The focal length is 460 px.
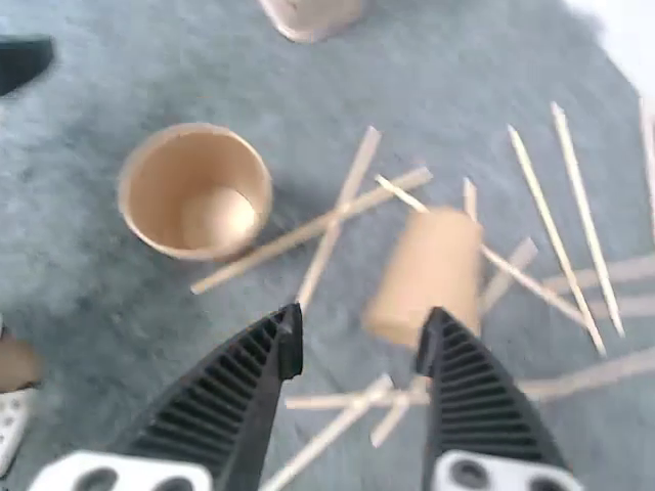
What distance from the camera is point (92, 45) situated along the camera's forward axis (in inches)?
13.57

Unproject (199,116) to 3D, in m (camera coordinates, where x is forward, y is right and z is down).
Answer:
(0.348, -0.105, -0.098)

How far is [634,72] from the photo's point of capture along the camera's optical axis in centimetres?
41.8

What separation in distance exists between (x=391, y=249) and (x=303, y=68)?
0.16 metres

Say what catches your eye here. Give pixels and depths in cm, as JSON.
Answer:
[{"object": "crossed chopsticks", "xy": [338, 219], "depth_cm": 35.1}, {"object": "upright cup", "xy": [195, 190], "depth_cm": 33.1}, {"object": "fallen cup", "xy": [425, 277], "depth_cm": 29.1}]

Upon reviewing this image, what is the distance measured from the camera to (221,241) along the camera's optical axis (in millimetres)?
332

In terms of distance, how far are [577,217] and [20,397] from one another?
42.7cm

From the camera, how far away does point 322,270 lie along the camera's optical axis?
1.118 ft

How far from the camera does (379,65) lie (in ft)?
1.26

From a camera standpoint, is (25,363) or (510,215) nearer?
(25,363)

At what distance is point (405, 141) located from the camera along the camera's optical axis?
1.228 ft

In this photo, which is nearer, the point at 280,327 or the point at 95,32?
the point at 280,327

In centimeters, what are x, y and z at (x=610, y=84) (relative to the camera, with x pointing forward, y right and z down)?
(41.9, 24.7, -14.7)

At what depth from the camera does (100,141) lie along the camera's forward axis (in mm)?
332

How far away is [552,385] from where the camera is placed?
1.153ft

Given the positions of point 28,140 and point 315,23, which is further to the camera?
point 315,23

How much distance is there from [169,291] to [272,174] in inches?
4.44

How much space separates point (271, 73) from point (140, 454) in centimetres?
33.6
